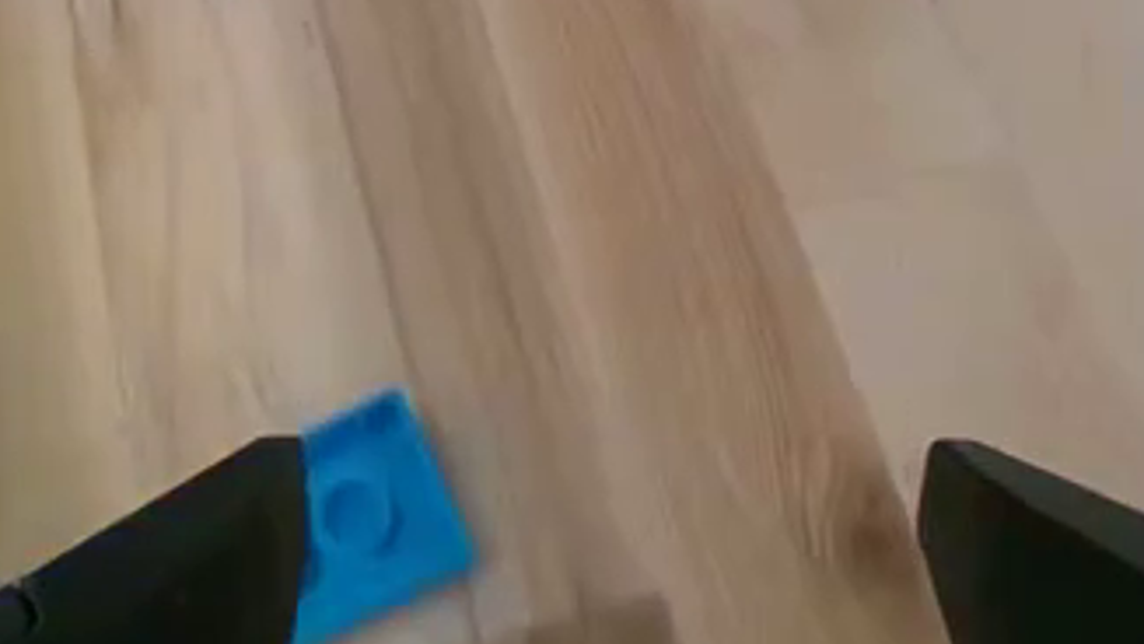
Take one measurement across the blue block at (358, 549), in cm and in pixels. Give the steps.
True size ≈ 3.3 cm
Opposite edges: (305, 442), (390, 611)
Apparent size = √((390 - 305)² + (611 - 442)²) = 189 px
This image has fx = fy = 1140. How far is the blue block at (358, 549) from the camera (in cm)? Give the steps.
Distance from the camera = focal length · true size / apparent size = 1140 · 3.3 / 189 = 19.9 cm
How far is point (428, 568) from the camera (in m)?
0.19
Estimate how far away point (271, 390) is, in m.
0.21
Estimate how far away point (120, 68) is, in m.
0.24
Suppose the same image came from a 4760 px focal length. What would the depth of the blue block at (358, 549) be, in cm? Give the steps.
Distance from the camera = focal length · true size / apparent size = 4760 · 3.3 / 189 = 83.1 cm
